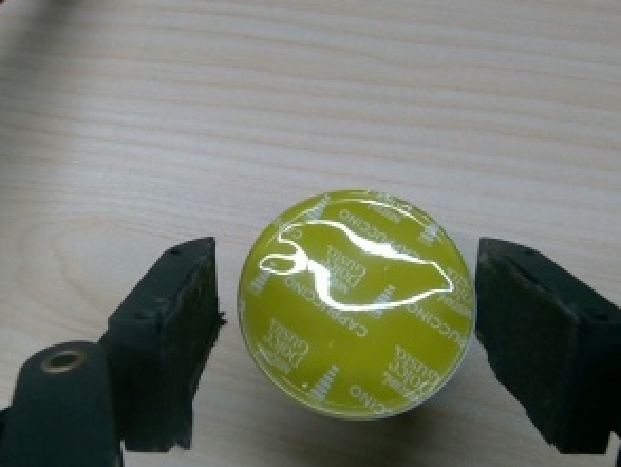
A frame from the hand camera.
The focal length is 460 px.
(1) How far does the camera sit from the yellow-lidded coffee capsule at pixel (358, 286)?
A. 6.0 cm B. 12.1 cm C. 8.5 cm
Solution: C
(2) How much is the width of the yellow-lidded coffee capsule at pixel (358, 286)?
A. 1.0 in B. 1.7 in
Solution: B
